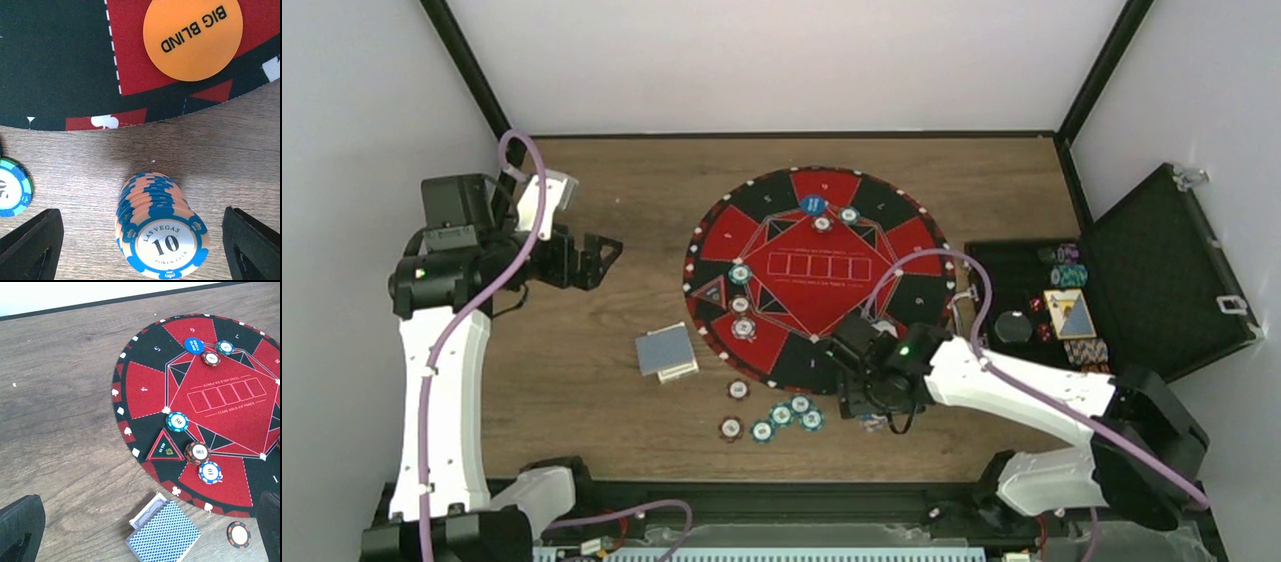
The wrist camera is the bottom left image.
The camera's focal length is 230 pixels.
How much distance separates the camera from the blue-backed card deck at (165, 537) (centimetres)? That's 31.8 centimetres.
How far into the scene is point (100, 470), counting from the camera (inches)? The depth is 15.1 inches.
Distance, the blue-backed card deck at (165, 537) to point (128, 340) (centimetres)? The distance is about 39.9 centimetres.
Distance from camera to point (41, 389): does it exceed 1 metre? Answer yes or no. No
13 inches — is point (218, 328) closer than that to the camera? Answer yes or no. No
